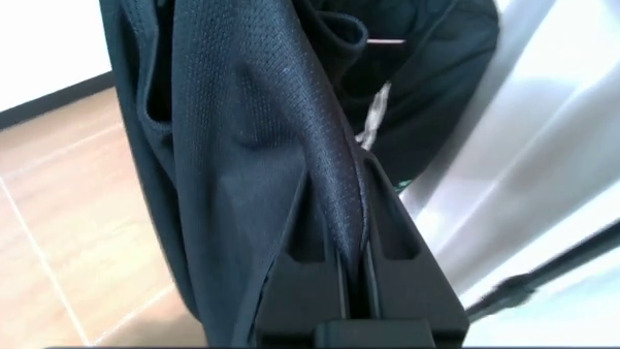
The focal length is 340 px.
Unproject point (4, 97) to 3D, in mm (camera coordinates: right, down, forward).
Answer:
(-1146, -289, 1241)

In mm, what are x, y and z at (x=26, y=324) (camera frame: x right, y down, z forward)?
(-821, 435, 962)

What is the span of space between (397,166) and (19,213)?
1.283m

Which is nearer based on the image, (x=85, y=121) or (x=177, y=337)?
(x=177, y=337)

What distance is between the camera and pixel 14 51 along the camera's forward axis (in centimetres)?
119.7

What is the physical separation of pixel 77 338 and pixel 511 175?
46.70 inches

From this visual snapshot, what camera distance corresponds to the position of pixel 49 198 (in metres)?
1.181

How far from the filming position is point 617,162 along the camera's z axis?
1.395ft

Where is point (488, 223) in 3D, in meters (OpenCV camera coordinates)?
(0.363, 0.100, 0.665)

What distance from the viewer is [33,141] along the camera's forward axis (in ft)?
4.264

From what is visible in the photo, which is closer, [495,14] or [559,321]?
[495,14]

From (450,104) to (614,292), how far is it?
44.6 centimetres

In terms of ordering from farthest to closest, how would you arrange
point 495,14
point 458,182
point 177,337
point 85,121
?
point 85,121, point 177,337, point 458,182, point 495,14

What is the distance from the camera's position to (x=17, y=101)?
50.38 inches

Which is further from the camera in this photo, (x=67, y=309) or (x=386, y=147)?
(x=67, y=309)

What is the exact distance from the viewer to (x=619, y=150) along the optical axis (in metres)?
0.419

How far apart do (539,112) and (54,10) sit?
1.569m

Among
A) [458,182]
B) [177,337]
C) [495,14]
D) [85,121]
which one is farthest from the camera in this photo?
[85,121]

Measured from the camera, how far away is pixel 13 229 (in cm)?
110.4

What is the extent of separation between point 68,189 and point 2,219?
0.671 feet

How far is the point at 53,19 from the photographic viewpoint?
1234 mm

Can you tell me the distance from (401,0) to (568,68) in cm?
23.4

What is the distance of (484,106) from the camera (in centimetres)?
48.8
